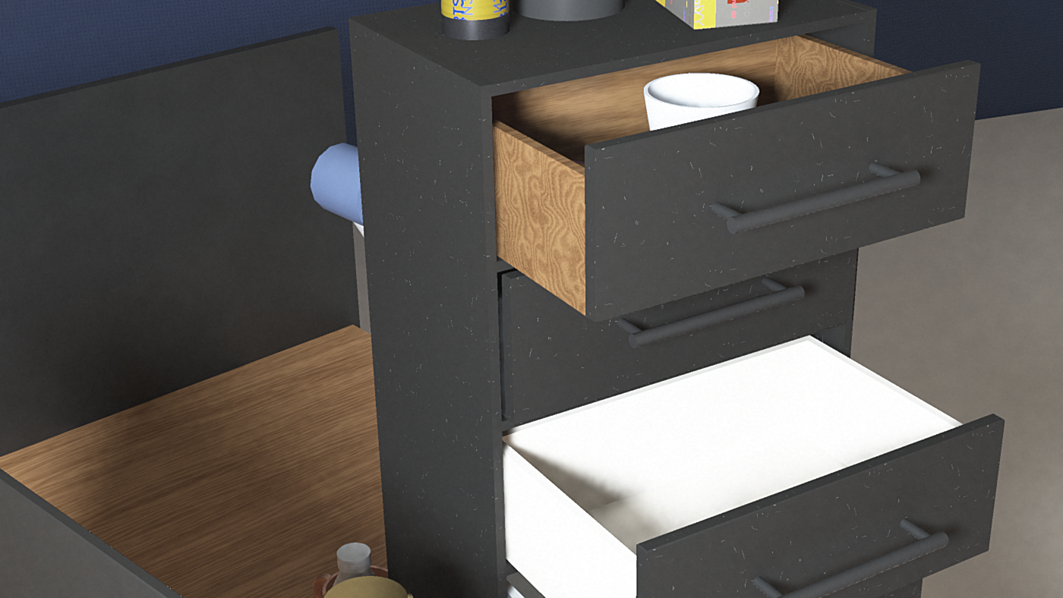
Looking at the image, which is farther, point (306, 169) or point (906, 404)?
point (306, 169)

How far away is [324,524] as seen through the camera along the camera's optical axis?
1744mm

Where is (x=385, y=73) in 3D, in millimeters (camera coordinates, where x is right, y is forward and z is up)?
(-109, 1164, 168)

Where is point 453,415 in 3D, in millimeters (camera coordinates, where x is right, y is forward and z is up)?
(-60, 1204, -90)

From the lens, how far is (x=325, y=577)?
5.018 ft

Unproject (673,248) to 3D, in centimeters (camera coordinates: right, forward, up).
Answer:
(9.2, 101.2, 3.3)

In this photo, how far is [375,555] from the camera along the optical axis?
5.535 feet

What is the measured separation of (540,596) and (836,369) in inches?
12.77

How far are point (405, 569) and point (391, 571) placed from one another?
3.6 centimetres

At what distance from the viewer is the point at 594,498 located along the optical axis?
1269 mm

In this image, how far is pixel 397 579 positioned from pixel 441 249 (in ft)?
1.264

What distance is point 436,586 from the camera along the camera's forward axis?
4.332 feet

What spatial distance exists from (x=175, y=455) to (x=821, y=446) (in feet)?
2.850

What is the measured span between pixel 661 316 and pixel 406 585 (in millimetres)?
379

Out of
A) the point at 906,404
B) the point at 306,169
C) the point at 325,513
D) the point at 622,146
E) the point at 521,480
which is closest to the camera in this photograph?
the point at 622,146

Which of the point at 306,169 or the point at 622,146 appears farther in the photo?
the point at 306,169

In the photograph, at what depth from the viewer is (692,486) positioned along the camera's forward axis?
129.9 centimetres

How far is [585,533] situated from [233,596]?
2.150ft

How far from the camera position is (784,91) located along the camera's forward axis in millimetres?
1278

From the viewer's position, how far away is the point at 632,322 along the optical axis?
1.165 meters

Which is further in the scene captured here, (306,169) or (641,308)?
(306,169)

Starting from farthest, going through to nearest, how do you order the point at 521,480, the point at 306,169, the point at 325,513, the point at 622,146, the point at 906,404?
the point at 306,169 → the point at 325,513 → the point at 906,404 → the point at 521,480 → the point at 622,146

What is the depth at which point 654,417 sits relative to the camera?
127.0 cm
